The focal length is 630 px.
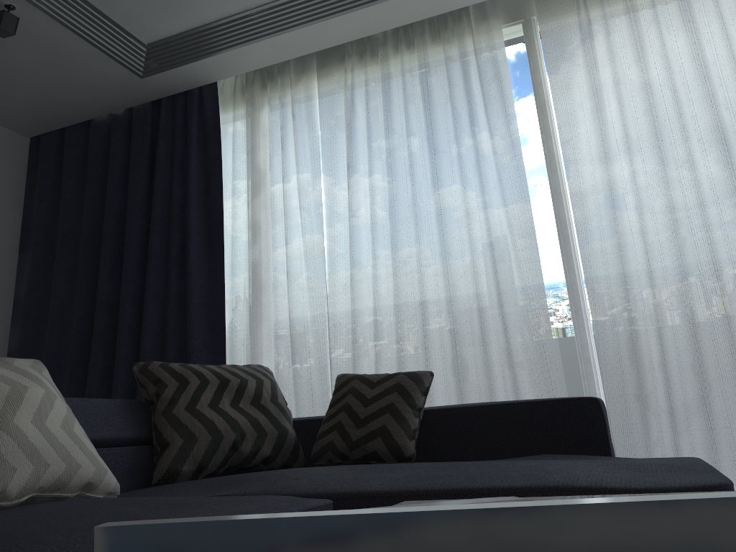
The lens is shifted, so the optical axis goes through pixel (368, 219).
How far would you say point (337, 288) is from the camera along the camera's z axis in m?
3.34

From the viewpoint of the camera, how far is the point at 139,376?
91.7 inches

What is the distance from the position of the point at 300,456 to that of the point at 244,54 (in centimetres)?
230

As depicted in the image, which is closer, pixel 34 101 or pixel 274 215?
pixel 274 215

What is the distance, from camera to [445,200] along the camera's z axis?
323cm

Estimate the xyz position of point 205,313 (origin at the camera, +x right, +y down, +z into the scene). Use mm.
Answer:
(-904, 523, 3542)

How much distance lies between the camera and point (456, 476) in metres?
1.54

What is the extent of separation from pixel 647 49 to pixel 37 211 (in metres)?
3.79

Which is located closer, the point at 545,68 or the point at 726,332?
the point at 726,332

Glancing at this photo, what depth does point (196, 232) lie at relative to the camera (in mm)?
3699

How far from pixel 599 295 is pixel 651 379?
40cm

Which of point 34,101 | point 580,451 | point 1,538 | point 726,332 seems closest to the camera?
point 1,538

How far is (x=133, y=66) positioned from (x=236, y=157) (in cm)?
78

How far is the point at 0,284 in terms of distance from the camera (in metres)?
4.05

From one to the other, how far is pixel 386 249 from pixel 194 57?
1.59 m

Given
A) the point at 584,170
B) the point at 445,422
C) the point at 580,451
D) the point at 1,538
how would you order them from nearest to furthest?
the point at 1,538, the point at 580,451, the point at 445,422, the point at 584,170

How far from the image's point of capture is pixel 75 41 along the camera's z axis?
3.45m

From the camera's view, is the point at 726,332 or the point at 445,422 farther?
the point at 726,332

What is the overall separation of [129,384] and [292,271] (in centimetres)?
116

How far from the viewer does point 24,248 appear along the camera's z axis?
4.22 meters

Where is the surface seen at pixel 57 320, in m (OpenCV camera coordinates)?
(-1.91, 0.62, 3.90)

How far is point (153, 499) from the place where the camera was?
1397mm

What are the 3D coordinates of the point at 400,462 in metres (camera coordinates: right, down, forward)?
(0.11, 0.81, 2.12)
